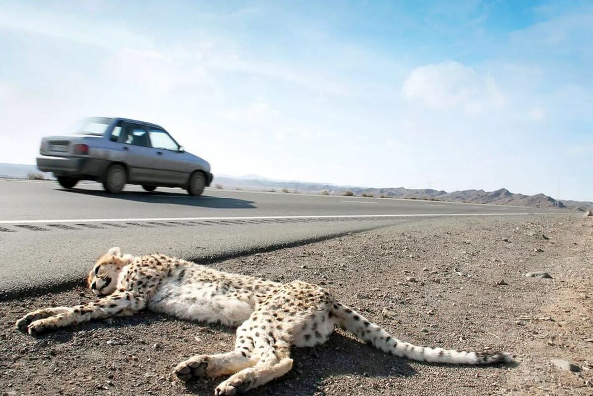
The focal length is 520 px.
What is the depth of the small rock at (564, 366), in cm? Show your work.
Edges: (550, 361), (581, 370)
Physical size ≈ 24.3 cm
Apparent size = √((581 - 550)² + (370 - 361)²) = 32 px
Distance = focal length × physical size / apparent size = 520 × 24.3 / 32 = 394.9 cm
